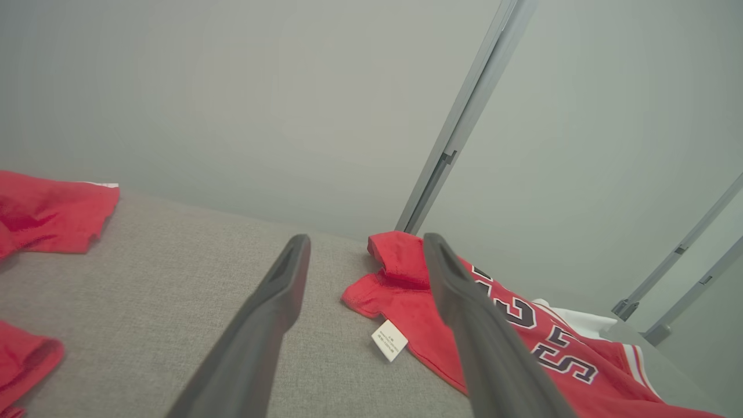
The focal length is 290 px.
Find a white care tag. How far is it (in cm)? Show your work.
Location: (390, 340)
Opposite edges: (378, 328), (399, 351)
Apparent size = sqrt((399 - 378)^2 + (351 - 328)^2) = 31 px
Physical size ≈ 2.5 cm
Distance from the camera = focal length * physical size / apparent size = 290 * 2.5 / 31 = 23.4 cm
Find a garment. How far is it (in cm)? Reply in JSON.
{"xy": [592, 366], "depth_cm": 28.7}
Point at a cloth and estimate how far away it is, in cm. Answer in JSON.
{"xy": [55, 212], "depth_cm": 24.1}
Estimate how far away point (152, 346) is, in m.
0.177
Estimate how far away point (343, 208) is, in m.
0.674
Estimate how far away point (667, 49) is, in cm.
61.5
